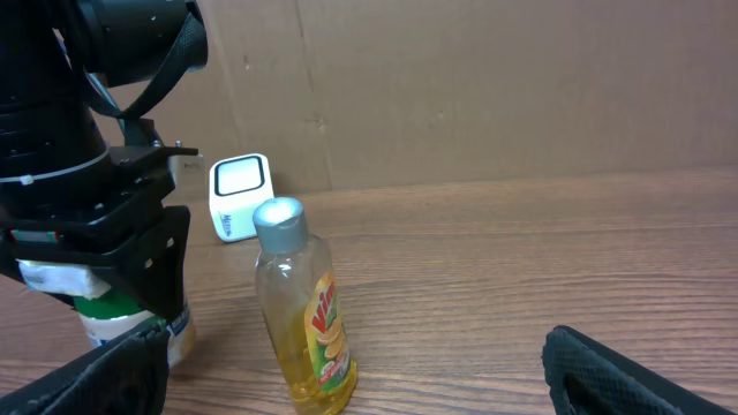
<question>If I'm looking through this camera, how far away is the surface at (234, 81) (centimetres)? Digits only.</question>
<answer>59.9</answer>
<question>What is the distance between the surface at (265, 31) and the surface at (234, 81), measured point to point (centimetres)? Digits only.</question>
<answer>9.6</answer>
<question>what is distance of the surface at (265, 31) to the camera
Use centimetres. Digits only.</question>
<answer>55.7</answer>
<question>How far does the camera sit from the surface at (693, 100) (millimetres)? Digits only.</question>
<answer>509</answer>
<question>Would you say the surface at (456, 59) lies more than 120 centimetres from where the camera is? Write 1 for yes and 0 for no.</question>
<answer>0</answer>
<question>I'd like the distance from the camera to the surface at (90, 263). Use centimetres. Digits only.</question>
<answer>19.7</answer>
